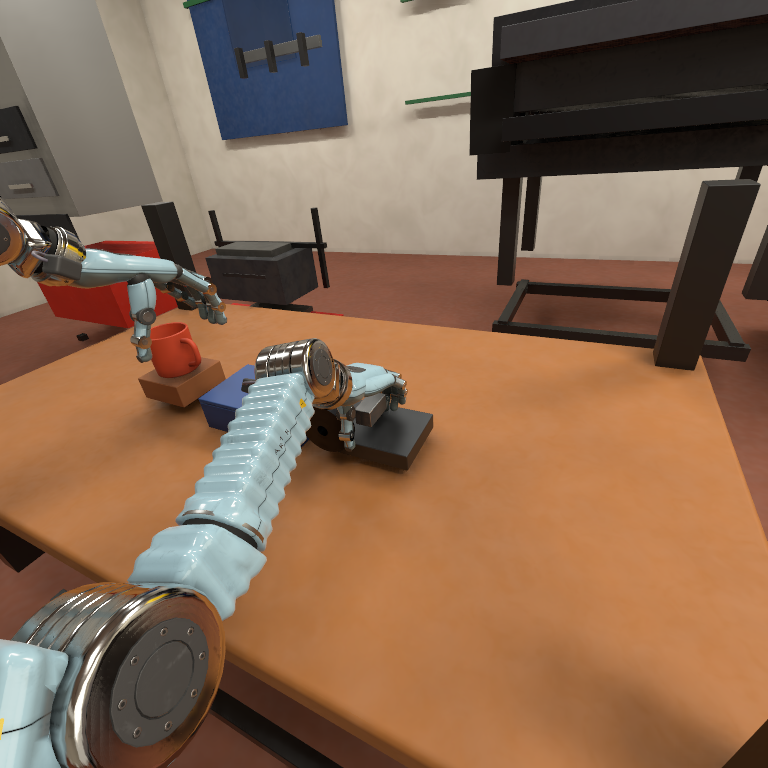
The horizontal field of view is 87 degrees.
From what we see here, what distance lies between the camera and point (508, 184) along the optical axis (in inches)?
85.29

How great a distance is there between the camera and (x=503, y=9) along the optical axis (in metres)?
3.74

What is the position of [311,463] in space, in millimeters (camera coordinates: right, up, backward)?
(-124, -136, -692)

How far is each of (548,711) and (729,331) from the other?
8.514 ft

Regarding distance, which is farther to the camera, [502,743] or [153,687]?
[502,743]

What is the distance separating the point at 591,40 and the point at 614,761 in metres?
2.03

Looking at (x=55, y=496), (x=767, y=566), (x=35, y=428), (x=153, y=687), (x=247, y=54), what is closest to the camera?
(x=153, y=687)

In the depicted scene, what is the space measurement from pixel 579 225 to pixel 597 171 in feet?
9.37

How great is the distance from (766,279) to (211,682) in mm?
2610

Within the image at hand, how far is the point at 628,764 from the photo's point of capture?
1.107ft

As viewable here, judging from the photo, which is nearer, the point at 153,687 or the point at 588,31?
the point at 153,687

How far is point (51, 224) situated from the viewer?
9.239ft

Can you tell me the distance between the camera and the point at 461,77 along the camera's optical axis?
413.6cm

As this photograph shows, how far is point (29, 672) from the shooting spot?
180 mm

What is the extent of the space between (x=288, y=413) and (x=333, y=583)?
25.0cm

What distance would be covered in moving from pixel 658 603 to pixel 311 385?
1.475 ft

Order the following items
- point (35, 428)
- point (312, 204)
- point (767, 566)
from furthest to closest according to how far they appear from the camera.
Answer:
point (312, 204) → point (35, 428) → point (767, 566)

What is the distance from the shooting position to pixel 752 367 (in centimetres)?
235.5

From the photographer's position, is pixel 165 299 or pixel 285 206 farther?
pixel 285 206

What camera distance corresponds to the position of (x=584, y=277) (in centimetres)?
395.2

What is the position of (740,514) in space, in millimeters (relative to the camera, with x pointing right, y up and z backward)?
(471, -173, -534)

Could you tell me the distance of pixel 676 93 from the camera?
5.248 ft

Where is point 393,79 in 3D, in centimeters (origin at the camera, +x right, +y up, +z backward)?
(10.4, 332.3, -440.9)
